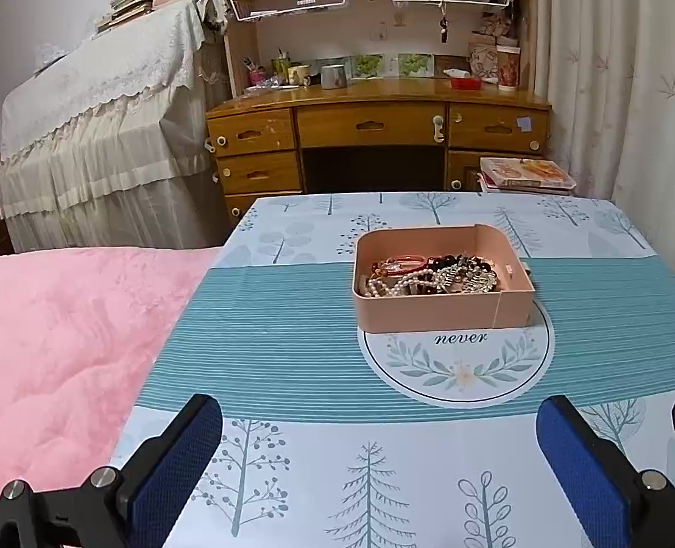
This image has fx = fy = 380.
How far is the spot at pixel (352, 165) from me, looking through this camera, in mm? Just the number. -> 1526
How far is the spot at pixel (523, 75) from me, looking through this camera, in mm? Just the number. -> 1169
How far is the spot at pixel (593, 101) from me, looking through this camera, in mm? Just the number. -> 789
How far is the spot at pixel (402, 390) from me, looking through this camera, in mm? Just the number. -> 314
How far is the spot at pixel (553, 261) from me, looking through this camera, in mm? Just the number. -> 434
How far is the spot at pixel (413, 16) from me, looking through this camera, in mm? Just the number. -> 1325
